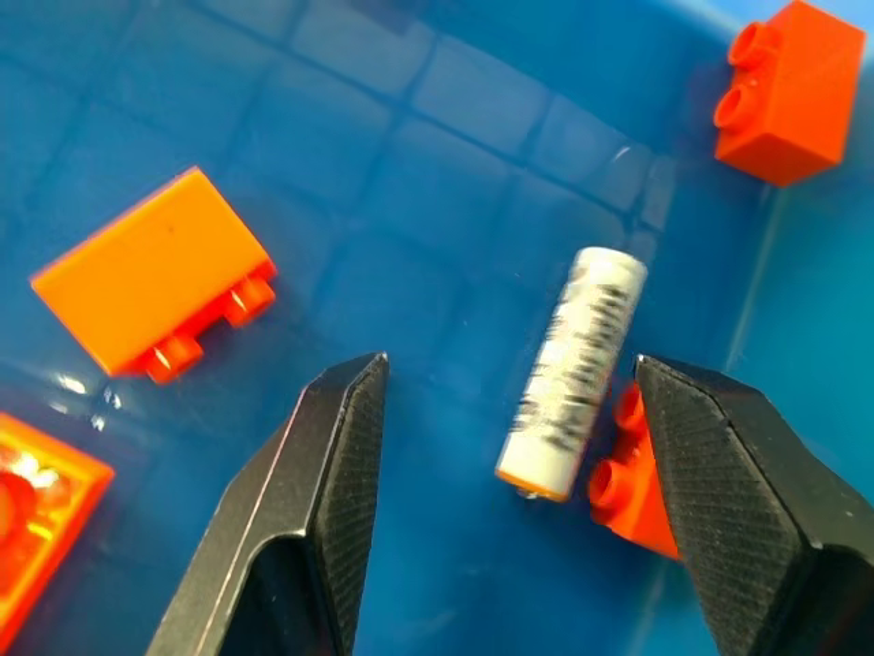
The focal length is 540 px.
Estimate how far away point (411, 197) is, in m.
0.124
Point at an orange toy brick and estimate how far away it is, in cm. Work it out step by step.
Pixel: (178, 265)
Endpoints: (82, 344), (242, 222)
Apparent size = √((242 - 82)² + (344 - 222)²) = 201 px
Real size ≈ 3.4 cm
Distance from the camera = focal length × real size / apparent size = 540 × 3.4 / 201 = 9.1 cm
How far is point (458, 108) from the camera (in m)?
0.129
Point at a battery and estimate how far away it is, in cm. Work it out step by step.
Pixel: (544, 447)
Endpoints: (528, 494), (615, 251)
Apparent size = √((615 - 528)² + (494 - 251)²) = 258 px
Real size ≈ 5.6 cm
Distance from the camera = focal length × real size / apparent size = 540 × 5.6 / 258 = 11.7 cm
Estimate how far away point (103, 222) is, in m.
0.108
